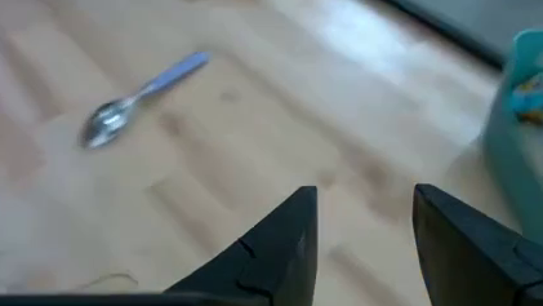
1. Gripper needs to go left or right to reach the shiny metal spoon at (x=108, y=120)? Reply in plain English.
To bring the tool in line with the shiny metal spoon at (x=108, y=120), nudge it left.
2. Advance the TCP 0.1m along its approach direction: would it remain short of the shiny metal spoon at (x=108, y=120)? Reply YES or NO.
YES
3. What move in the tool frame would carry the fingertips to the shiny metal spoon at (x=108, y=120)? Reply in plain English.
In the gripper's own frame, the offset from the fingertips to the shiny metal spoon at (x=108, y=120) is 0.231m left, 0.072m down and 0.294m forward.
